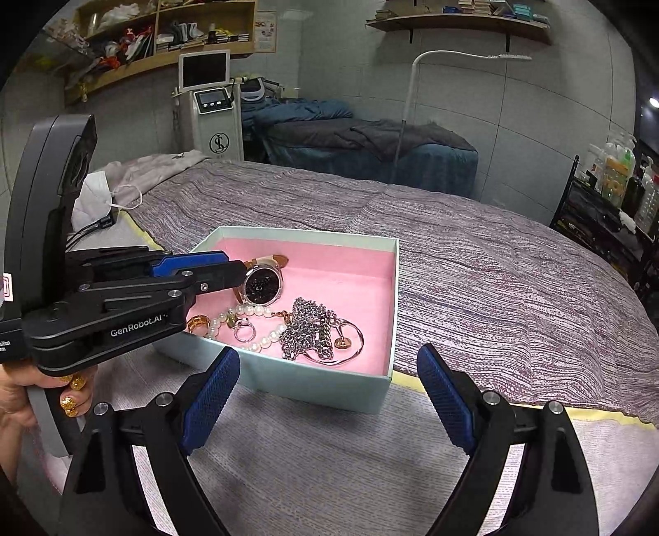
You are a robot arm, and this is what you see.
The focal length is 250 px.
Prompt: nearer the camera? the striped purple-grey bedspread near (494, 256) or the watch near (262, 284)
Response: The watch.

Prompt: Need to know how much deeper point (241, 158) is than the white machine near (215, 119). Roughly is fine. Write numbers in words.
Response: Twenty-six centimetres.

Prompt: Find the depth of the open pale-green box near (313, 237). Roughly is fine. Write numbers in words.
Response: Twenty-five centimetres.

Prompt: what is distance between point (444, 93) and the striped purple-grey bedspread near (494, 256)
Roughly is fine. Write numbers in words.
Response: One hundred forty-one centimetres.

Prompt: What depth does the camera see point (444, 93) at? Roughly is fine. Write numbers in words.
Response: One hundred eight centimetres.

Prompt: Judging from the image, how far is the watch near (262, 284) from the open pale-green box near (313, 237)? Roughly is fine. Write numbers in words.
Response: Seven centimetres.

